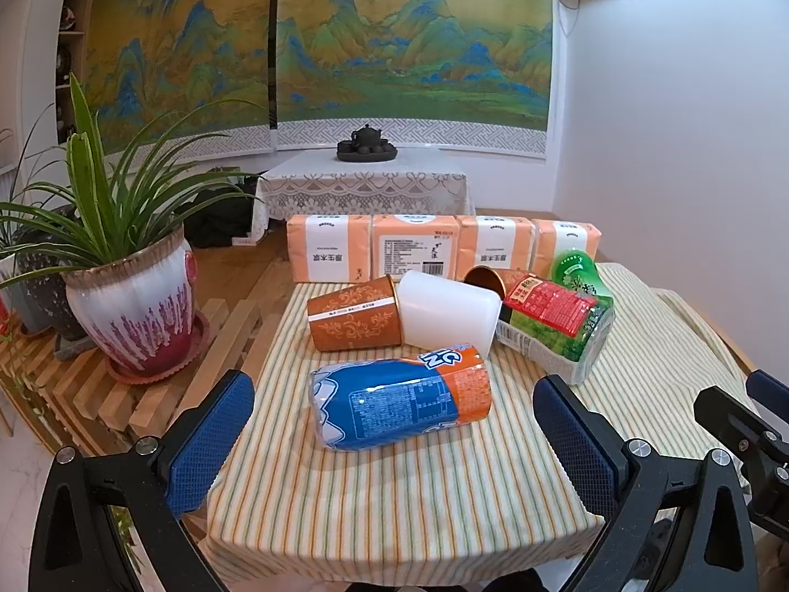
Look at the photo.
A tight bounding box around the potted plant must grow to also include the orange patterned paper cup at pixel (x=351, y=319). Which side edge has to be pushed outward, the left or right one?

Right

If motion from the white plastic cup at pixel (x=448, y=311)'s position to the potted plant's position continued one more equal step, would it end up to the left or right of the potted plant?

Left

